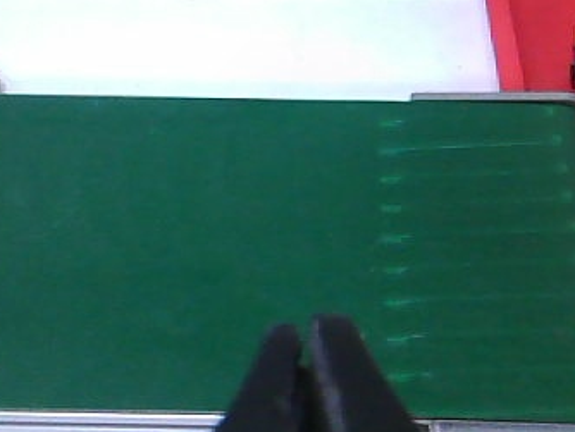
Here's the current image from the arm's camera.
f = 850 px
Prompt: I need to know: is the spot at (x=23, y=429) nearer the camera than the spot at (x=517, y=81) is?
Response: yes

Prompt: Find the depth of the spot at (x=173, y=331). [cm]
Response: 32.5

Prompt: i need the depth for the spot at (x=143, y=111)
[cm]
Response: 38.2

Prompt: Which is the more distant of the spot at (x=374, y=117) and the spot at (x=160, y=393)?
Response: spot at (x=374, y=117)

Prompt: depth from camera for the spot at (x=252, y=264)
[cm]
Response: 34.1

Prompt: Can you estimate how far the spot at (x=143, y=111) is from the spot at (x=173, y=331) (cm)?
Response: 11.0

